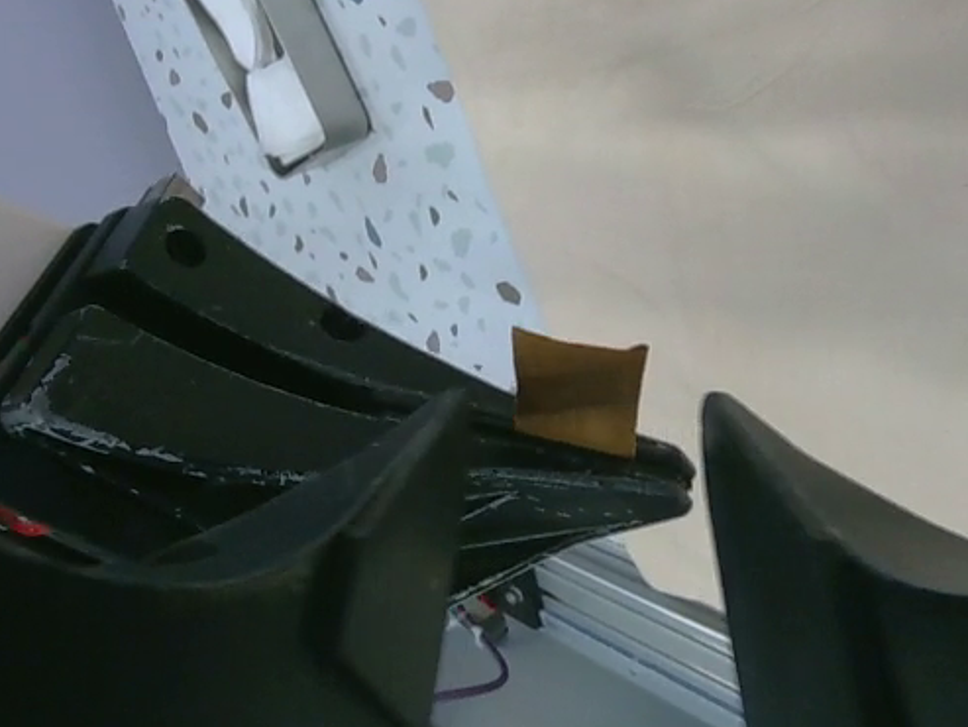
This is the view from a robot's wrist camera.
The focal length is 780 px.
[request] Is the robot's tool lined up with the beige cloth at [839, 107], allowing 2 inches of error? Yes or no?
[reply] No.
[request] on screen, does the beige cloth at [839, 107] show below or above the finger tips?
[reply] Above.
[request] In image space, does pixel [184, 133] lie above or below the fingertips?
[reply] Above.
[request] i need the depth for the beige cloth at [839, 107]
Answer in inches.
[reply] Approximately 10.3 inches.
